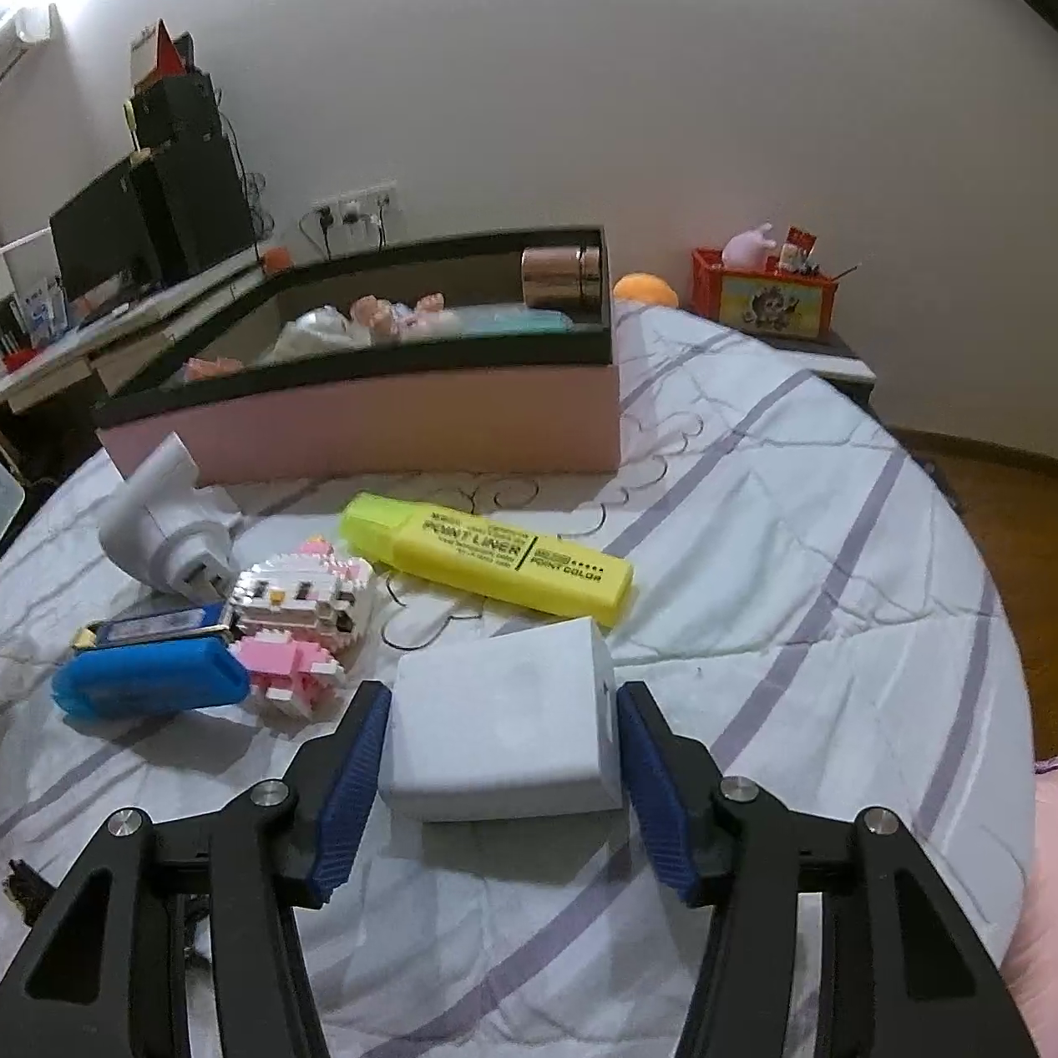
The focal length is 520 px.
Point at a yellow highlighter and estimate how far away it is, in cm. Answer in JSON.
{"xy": [493, 553], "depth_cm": 15.4}
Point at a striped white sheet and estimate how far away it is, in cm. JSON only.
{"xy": [802, 578], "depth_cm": 14.2}
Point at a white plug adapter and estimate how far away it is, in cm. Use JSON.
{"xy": [168, 528], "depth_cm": 16.1}
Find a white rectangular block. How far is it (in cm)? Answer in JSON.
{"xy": [510, 728], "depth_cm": 10.1}
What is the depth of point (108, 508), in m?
0.154
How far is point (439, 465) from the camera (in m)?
0.205
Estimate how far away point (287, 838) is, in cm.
6.8
